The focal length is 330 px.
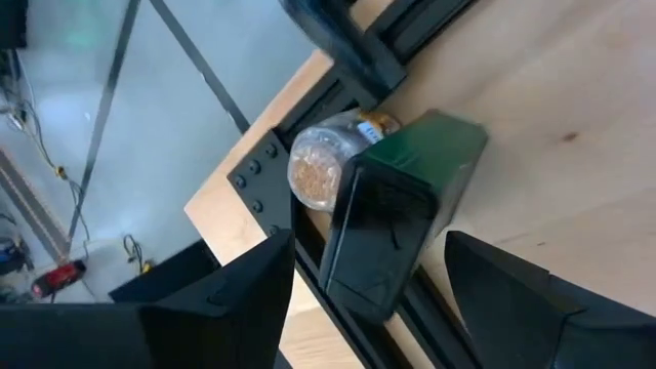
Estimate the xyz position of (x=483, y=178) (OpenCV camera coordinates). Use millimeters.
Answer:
(73, -4, 158)

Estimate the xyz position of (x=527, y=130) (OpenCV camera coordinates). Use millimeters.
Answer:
(84, -25, 141)

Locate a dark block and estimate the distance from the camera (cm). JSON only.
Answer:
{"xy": [395, 209], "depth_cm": 9.4}

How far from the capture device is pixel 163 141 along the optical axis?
6.168 ft

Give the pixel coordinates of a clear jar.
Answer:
(326, 165)

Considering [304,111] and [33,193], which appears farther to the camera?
[33,193]

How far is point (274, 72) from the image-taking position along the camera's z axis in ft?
4.165

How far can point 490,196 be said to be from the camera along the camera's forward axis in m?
0.159

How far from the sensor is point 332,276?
4.64 inches

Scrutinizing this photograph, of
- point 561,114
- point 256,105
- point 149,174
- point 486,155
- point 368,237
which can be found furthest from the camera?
point 149,174

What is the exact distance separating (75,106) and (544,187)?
9.838 ft

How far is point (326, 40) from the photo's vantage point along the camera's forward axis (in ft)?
0.441

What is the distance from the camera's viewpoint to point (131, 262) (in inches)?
112.24

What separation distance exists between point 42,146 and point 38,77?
841mm

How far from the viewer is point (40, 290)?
3531 millimetres

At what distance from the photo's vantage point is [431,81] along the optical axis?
15.5cm

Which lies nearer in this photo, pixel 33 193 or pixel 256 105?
pixel 256 105

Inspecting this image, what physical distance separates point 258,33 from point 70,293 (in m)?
4.230

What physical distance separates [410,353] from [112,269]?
3789 mm
